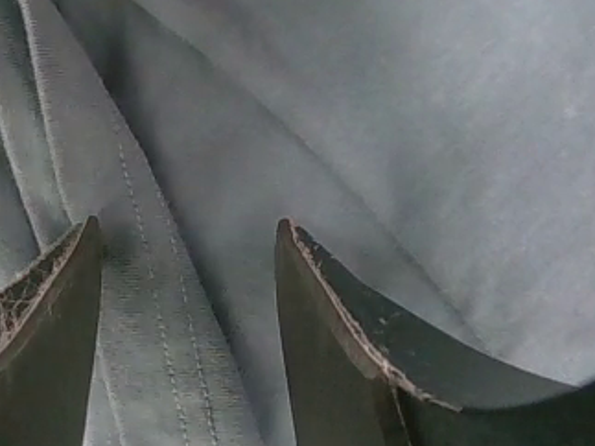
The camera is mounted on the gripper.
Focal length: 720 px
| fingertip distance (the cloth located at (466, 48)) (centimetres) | 7 |
